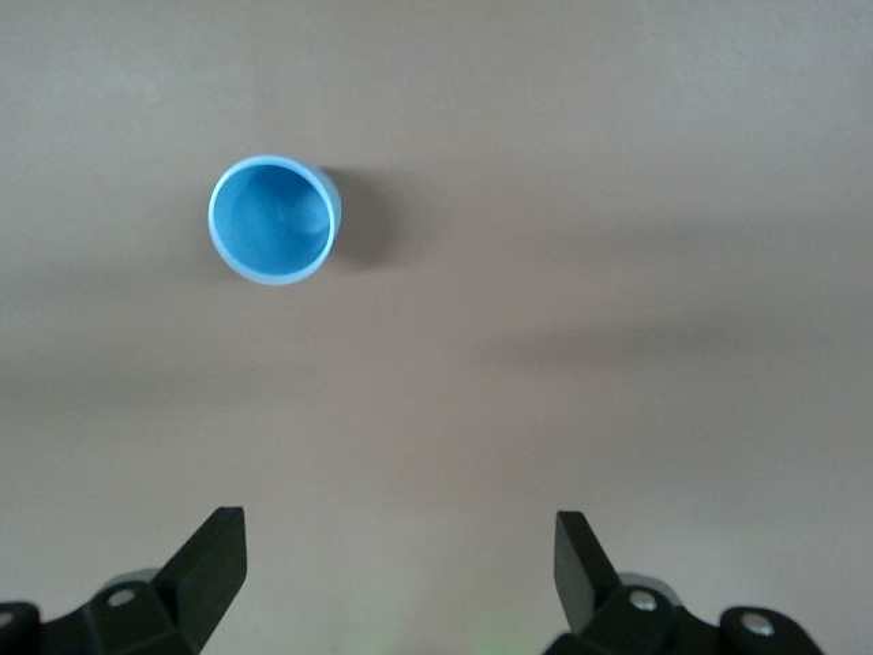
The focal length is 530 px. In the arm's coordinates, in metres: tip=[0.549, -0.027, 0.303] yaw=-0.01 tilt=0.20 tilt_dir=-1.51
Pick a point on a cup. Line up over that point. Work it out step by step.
Cup: pixel (274, 205)
Spot straight below the gripper: (418, 288)
Gap right in the image ≈ -0.113 m
Gap up in the image ≈ 0.073 m
Image right, in the arm's axes = (cos(yaw), sin(yaw)) = (cos(-0.01), sin(-0.01)) = (1.000, -0.010)
Image up, in the arm's axes = (-sin(yaw), cos(yaw)) = (0.010, 1.000)
Move = gap right · image right + gap up · image up = -0.113 · (1.000, -0.010) + 0.073 · (0.010, 1.000) = (-0.112, 0.074) m
Goal = tip + move = (0.549, -0.027) + (-0.112, 0.074) = (0.437, 0.047) m
Length of the move = √((-0.112)² + 0.074²) = 0.134 m
Lined up before the move (within 0.02 m)? 0.134 ≥ 0.02, so no
